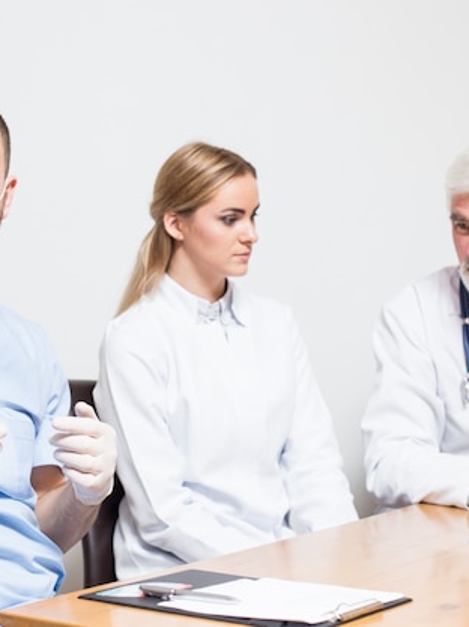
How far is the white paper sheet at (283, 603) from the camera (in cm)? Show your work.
Edges: (159, 605), (407, 599)
Real span ≈ 27.7 cm
Span in the image = √((407 - 159)² + (605 - 599)²) = 248 px
Focal length ≈ 1110 px
Depth = focal length · real span / span in the image = 1110 · 27.7 / 248 = 124.0 cm
